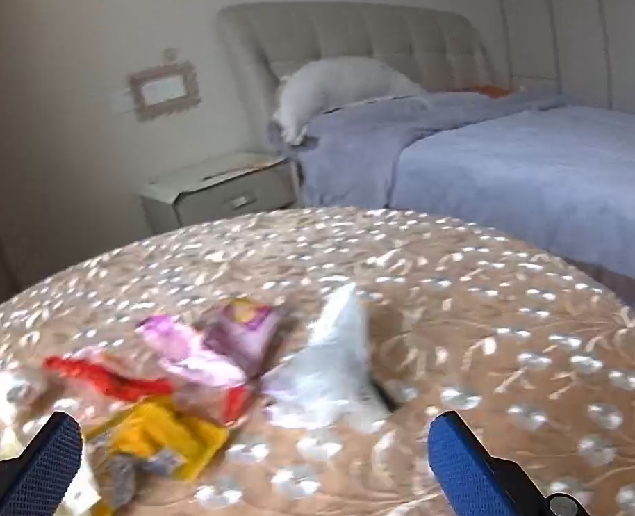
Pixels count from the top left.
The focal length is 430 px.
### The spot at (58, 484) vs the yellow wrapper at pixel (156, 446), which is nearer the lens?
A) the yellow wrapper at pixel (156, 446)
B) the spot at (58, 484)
B

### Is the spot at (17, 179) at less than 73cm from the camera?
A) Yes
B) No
B

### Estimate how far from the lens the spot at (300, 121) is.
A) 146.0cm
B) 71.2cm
A

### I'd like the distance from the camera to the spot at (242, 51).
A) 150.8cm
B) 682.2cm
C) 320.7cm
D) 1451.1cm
A

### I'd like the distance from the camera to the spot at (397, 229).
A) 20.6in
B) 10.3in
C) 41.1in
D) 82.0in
A

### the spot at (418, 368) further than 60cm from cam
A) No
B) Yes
A

